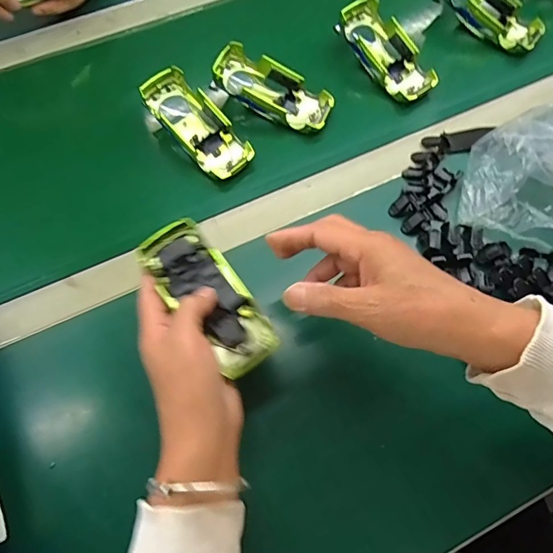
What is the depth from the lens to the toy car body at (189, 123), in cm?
47.3
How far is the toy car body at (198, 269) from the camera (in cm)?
34.9
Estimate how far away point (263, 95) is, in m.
0.475
